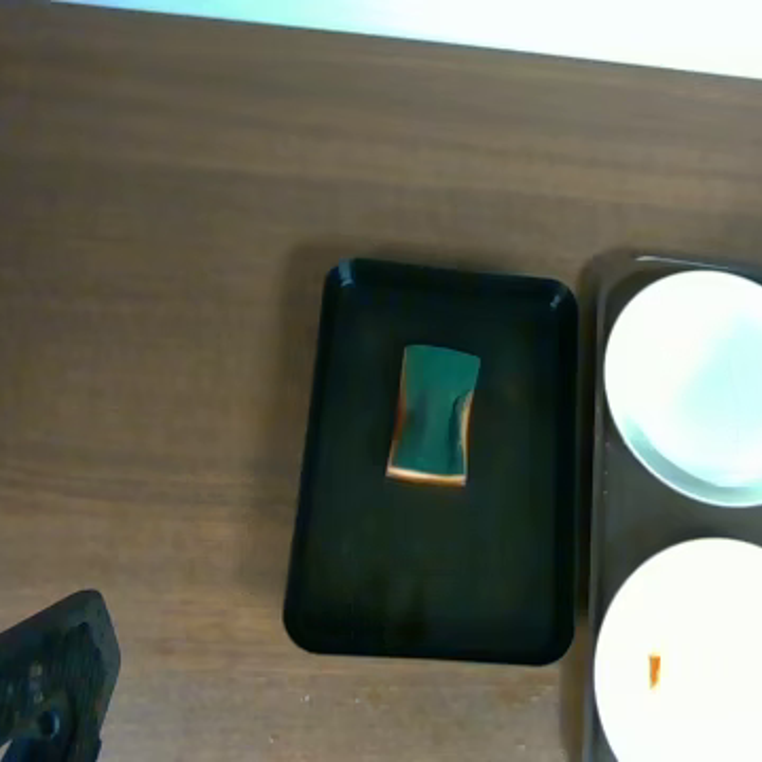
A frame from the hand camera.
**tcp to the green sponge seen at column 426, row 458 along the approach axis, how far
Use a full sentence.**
Ignoring sideways offset, the green sponge seen at column 426, row 458 is ahead of the fingertips along the tool axis by 0.340 meters.

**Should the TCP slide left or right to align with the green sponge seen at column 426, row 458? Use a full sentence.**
Relative to my fingers, the green sponge seen at column 426, row 458 is on my left.

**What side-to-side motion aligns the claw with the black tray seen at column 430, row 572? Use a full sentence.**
Measured sideways from the fingers, the position of the black tray seen at column 430, row 572 is 0.022 meters left.

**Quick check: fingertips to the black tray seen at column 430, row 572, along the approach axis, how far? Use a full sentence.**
Looking down the gripper's axis, the fingertips are behind the black tray seen at column 430, row 572 by 0.304 meters.

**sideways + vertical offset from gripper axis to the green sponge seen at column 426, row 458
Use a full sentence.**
To line the gripper up with the green sponge seen at column 426, row 458 in its own frame, it should move 0.025 meters left and 0.189 meters down.

